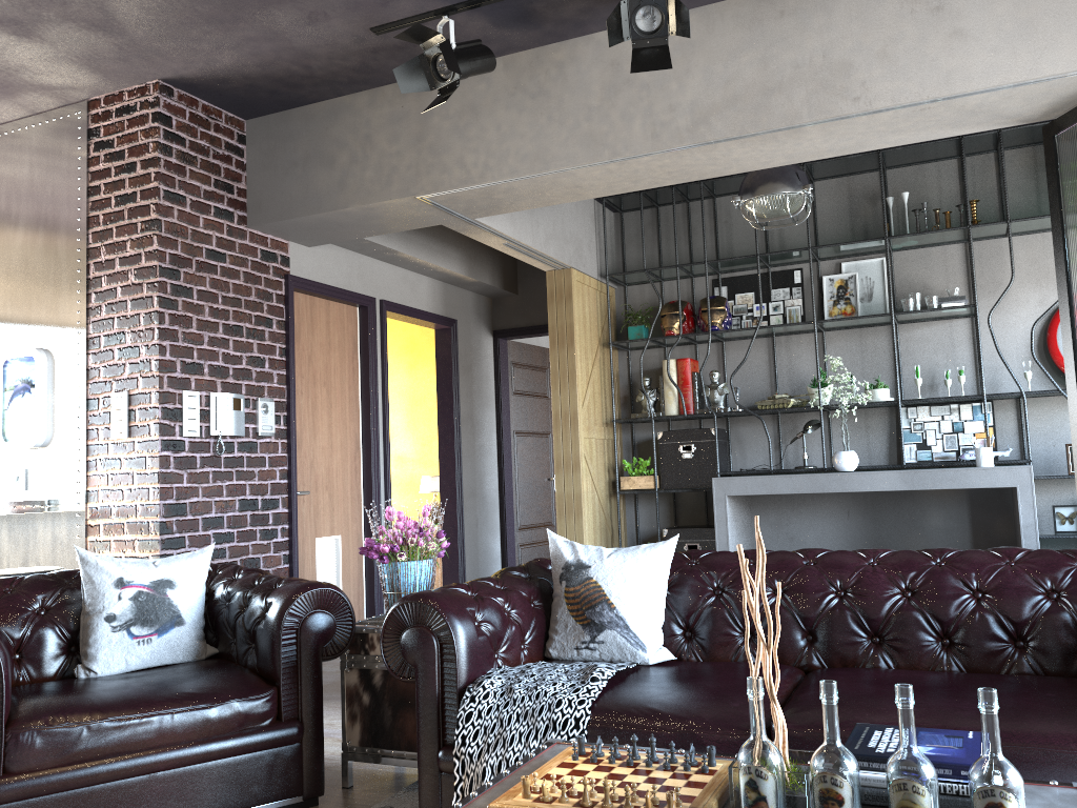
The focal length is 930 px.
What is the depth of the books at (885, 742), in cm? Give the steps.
Edges: (846, 742), (978, 757)
Physical size: about 27.0 cm
Size in pixels = sqrt((978 - 846)^2 + (757 - 742)^2) = 133 px
Distance = focal length * physical size / size in pixels = 930 * 27.0 / 133 = 188.8 cm
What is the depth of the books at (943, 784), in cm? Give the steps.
Edges: (860, 778), (968, 788)
Physical size: about 21.9 cm
Size in pixels = sqrt((968 - 860)^2 + (788 - 778)^2) = 108 px
Distance = focal length * physical size / size in pixels = 930 * 21.9 / 108 = 188.6 cm
